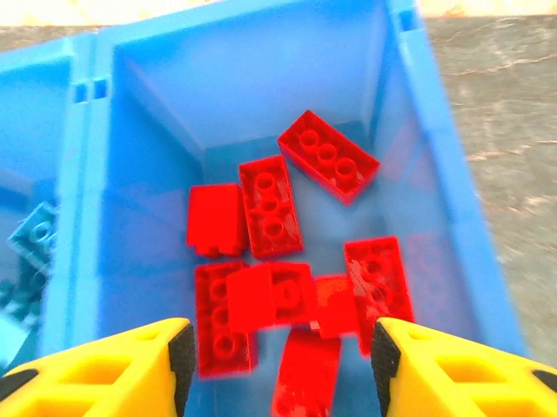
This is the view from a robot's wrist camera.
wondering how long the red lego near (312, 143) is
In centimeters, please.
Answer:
6.4 centimeters, roughly.
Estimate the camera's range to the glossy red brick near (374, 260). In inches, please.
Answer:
The glossy red brick near (374, 260) sits about 7.8 inches away.
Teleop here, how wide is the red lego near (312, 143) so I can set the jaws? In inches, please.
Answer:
About 1.3 inches, judging by the image.
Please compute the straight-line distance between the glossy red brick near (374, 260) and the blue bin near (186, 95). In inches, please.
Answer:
Looks like 5.9 inches.
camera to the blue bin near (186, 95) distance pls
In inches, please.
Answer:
The depth is 8.1 inches.
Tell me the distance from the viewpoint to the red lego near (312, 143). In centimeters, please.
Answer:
About 23.3 centimeters.
